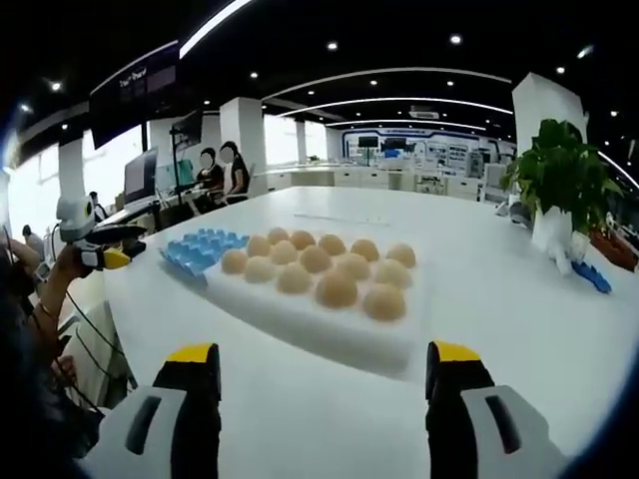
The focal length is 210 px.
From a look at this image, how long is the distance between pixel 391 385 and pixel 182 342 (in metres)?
0.22

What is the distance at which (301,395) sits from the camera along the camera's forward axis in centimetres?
14.2

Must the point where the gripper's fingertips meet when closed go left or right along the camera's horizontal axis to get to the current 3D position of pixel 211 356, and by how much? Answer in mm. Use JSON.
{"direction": "left", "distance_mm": 64}

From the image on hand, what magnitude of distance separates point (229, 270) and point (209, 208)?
238.2 cm

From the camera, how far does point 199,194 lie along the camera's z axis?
2.05m

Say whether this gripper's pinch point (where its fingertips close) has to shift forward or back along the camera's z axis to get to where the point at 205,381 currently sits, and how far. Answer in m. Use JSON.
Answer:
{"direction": "back", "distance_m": 0.066}

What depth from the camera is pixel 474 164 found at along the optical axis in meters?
2.40

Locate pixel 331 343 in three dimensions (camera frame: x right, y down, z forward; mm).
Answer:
(9, 94, 193)

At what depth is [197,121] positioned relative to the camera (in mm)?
1376

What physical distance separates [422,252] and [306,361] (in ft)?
0.97

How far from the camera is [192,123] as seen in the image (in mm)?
1390

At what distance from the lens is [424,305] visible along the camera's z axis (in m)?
0.23

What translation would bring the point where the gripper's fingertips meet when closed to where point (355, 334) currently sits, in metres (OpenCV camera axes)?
(0.019, 0.023, 0.051)

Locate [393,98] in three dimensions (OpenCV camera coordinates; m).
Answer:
(1.732, -3.670, 3.992)

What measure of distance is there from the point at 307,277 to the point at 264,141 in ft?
16.59

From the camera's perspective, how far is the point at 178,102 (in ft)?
9.01

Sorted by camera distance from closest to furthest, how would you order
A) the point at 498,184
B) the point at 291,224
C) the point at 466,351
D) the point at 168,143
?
the point at 466,351 < the point at 291,224 < the point at 498,184 < the point at 168,143

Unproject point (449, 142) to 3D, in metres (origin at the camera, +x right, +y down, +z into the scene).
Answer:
(4.093, -3.429, 5.289)

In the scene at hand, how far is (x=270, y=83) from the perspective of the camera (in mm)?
3260

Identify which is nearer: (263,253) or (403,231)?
(263,253)

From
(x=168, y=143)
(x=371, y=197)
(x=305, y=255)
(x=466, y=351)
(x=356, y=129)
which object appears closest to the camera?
(x=466, y=351)

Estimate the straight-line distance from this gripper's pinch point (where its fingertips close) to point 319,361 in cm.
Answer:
7.1

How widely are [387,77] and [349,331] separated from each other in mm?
4820

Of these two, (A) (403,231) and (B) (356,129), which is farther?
(B) (356,129)

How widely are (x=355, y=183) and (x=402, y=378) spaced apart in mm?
2827

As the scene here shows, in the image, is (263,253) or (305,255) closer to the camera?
(305,255)

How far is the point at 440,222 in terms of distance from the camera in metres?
0.54
